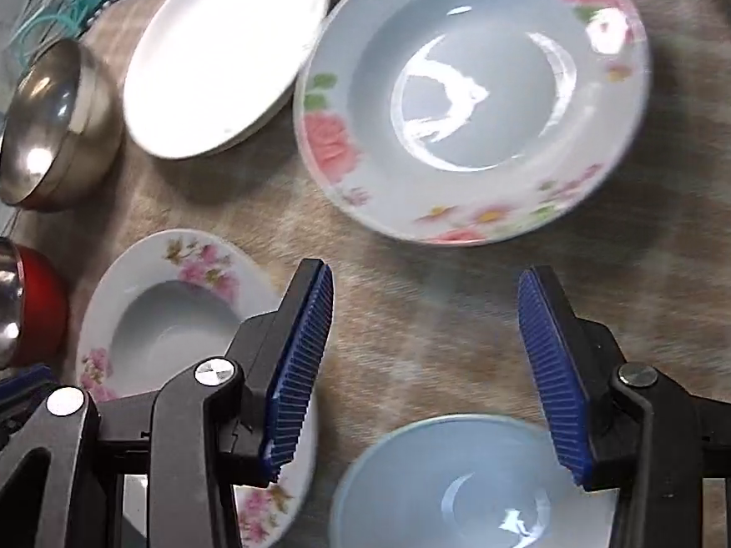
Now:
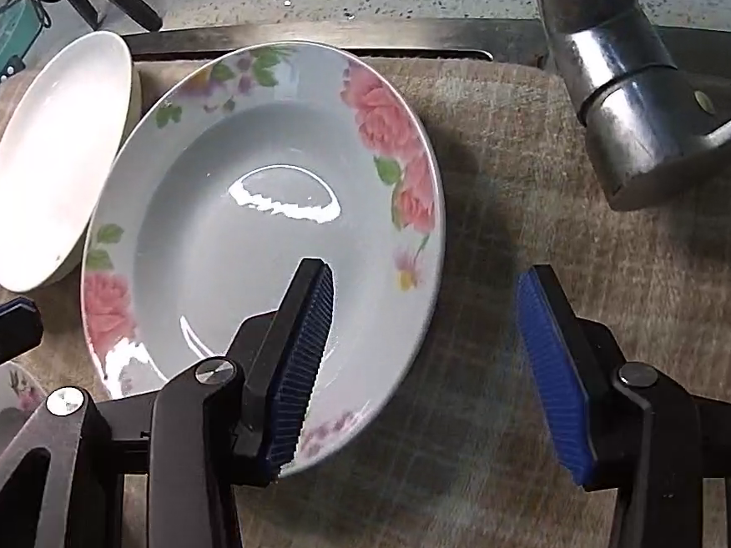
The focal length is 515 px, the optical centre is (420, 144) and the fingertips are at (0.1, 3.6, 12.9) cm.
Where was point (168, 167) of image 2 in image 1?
[378, 28]
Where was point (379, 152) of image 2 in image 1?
[578, 3]
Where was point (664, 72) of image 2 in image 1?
out of view
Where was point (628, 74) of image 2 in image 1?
out of view
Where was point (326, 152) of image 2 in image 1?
[522, 12]
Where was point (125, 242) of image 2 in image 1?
[339, 88]
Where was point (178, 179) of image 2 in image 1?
[386, 38]
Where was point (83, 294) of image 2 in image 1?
[302, 130]
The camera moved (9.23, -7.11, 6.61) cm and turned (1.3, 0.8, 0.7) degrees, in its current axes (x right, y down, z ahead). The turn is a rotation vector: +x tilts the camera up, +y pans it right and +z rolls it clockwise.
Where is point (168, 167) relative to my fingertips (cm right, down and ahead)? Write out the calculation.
Match in image 1: (378, 28)
Lens distortion: too large to triangulate
Depth ≈ 22.9 cm
Right of the camera ≈ -12.2 cm
Down from the camera ≈ 1.1 cm
Offset = (right, down, depth) - fingertips = (-12.2, 1.1, 22.9) - (0.1, 3.6, 12.9) = (-12.3, -2.5, 10.0) cm
Between the fingers? no
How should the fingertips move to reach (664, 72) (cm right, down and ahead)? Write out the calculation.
Match in image 1: out of view, so can't triangulate
Depth ≈ 14.0 cm
Right of the camera ≈ 7.3 cm
Down from the camera ≈ -2.1 cm
Offset = (right, down, depth) - fingertips = (7.3, -2.1, 14.0) - (0.1, 3.6, 12.9) = (7.2, -5.7, 1.1) cm
Between the fingers? no
